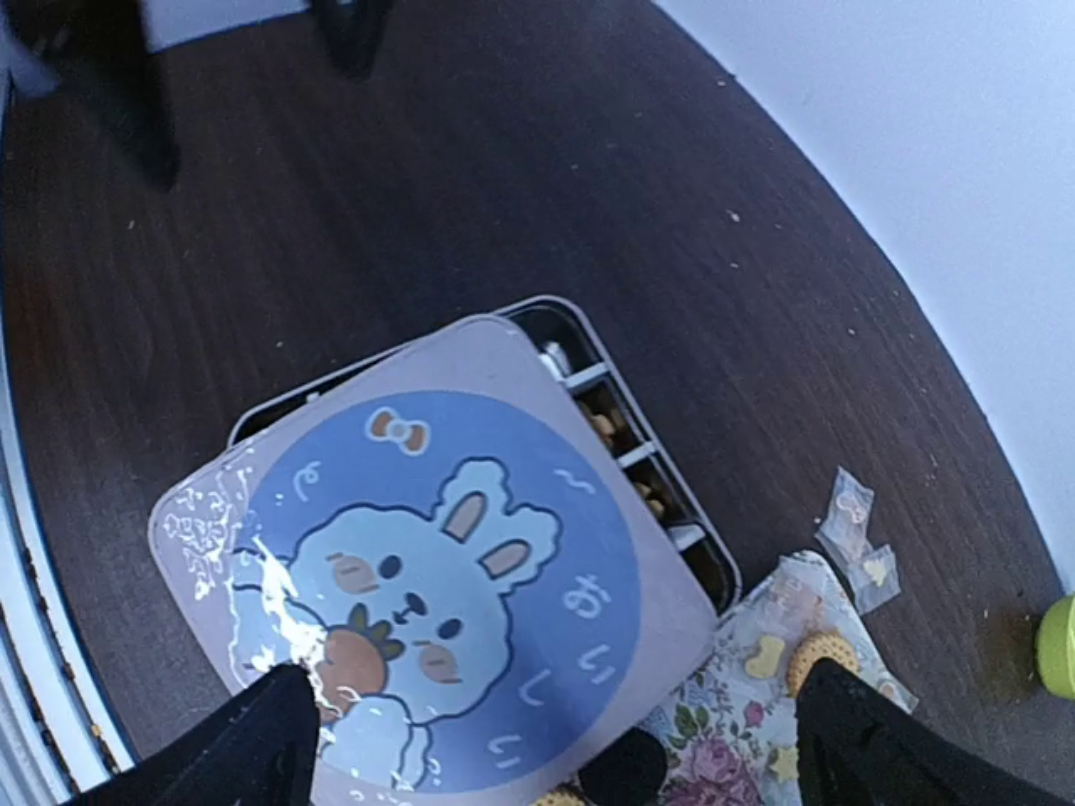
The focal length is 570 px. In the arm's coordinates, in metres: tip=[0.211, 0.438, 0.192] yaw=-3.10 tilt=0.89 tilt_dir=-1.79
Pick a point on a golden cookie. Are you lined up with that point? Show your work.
Golden cookie: at (808, 650)
Going straight down, the gripper lands at: (459, 672)
Gap right in the image ≈ 0.210 m
Gap up in the image ≈ -0.004 m
Image right, in the arm's axes = (cos(yaw), sin(yaw)) = (cos(-3.10), sin(-3.10)) = (-0.999, -0.042)
Image up, in the arm's axes = (-sin(yaw), cos(yaw)) = (0.042, -0.999)
Move = gap right * image right + gap up * image up = 0.210 * (-0.999, -0.042) + (-0.004) * (0.042, -0.999) = (-0.210, -0.005) m
New position = tip + move = (0.211, 0.438) + (-0.210, -0.005) = (0.001, 0.433) m
Length of the move = sqrt((-0.210)^2 + (-0.005)^2) = 0.210 m
Lined up (within 0.02 m)? 0.210 >= 0.02, so no
